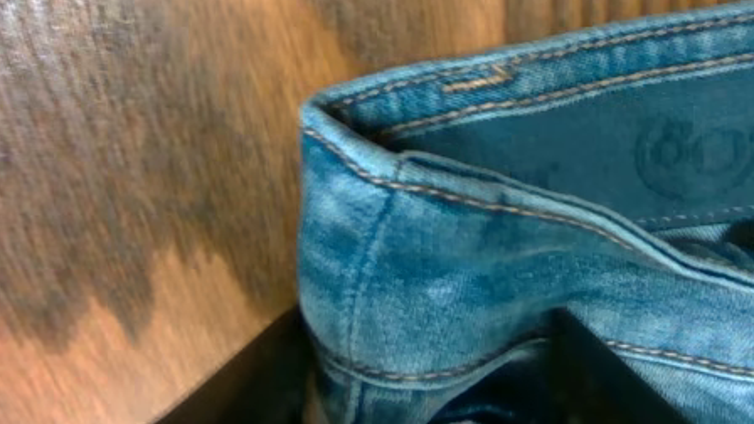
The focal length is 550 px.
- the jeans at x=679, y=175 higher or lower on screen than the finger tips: Higher.
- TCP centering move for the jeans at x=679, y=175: 4 cm to the right; 2 cm up.
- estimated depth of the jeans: 10 cm.
